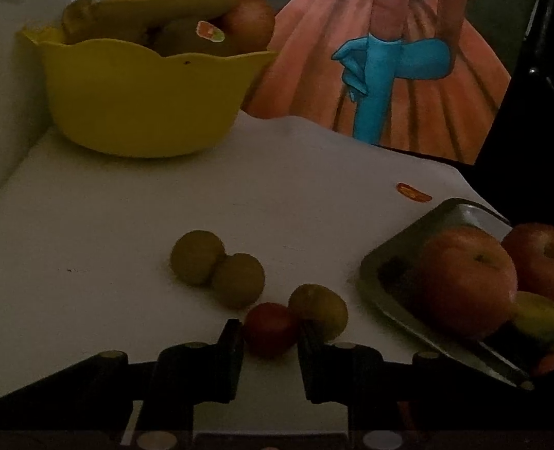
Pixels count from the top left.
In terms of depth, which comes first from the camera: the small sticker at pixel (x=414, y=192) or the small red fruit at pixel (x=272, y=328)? It looks like the small red fruit is nearer.
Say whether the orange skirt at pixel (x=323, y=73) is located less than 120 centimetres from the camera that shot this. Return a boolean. true
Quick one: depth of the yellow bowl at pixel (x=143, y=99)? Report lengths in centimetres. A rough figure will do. The depth is 24 centimetres.
